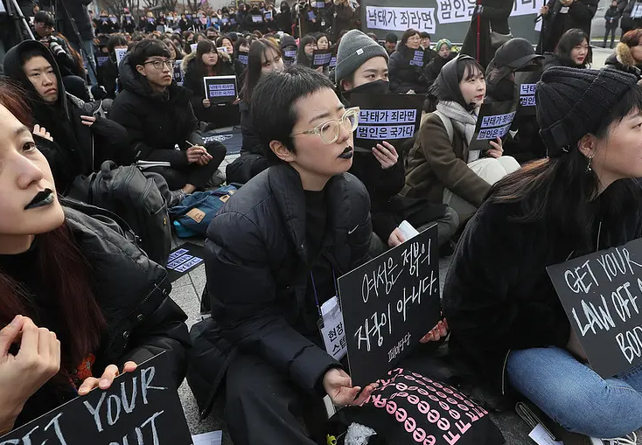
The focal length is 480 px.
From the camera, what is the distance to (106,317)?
5.19ft

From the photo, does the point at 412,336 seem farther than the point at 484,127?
No

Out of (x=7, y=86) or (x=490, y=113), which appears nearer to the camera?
(x=7, y=86)

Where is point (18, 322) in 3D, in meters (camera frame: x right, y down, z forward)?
(-0.67, 0.22, 1.06)

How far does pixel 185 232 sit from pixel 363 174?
5.74 feet

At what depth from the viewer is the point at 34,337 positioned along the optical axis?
1.06m

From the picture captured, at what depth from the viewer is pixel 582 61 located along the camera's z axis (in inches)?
201

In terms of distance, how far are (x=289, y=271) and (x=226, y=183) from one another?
3235mm

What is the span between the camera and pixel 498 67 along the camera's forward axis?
4362mm

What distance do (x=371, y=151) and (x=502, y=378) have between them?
1.57 m

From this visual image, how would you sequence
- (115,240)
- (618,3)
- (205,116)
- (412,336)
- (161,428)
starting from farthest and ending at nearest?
(618,3) → (205,116) → (412,336) → (115,240) → (161,428)

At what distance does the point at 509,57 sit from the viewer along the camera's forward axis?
4.32 meters

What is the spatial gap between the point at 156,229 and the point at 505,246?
7.37 ft

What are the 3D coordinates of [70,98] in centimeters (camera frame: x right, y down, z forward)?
(-202, -100, 379)

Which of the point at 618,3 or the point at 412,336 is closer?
the point at 412,336

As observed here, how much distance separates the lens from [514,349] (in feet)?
6.93

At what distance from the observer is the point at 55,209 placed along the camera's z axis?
4.03 ft

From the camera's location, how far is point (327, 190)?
82.3 inches

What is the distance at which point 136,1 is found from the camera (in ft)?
136

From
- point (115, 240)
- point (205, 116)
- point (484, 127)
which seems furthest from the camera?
point (205, 116)

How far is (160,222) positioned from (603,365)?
2.62 meters

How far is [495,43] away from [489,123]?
423 cm

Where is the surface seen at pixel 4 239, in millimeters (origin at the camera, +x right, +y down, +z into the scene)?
(-855, 44, 1280)
